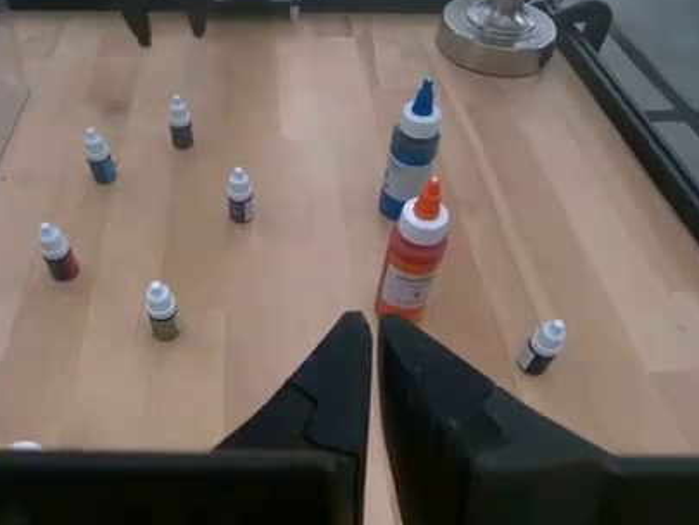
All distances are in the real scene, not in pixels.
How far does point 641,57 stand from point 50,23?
240.9cm

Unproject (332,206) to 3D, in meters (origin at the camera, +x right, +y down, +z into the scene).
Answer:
(-0.015, -0.046, 0.462)

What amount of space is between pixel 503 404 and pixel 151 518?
0.05 m

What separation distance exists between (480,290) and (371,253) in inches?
3.35

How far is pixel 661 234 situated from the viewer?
47.7cm

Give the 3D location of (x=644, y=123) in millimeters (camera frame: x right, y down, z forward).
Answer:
(280, -132, 547)

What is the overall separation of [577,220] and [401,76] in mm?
243

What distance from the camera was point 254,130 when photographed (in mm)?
518

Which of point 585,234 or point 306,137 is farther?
point 306,137

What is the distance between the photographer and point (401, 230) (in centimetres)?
33.5

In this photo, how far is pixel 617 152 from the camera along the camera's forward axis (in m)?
0.54

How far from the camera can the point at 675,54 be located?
95.21 inches

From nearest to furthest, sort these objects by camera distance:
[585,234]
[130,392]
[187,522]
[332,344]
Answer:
[187,522] → [332,344] → [130,392] → [585,234]

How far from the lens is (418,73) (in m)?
0.61

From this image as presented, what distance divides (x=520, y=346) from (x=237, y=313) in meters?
0.20

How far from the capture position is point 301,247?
0.43 m

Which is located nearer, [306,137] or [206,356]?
[206,356]

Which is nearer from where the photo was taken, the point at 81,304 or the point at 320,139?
the point at 81,304

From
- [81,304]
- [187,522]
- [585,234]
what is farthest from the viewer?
[585,234]

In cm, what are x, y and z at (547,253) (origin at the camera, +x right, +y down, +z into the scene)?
(15.5, -0.8, 45.1)

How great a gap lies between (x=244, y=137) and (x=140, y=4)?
0.14m

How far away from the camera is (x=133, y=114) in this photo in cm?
51.7

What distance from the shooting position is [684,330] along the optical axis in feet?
1.36
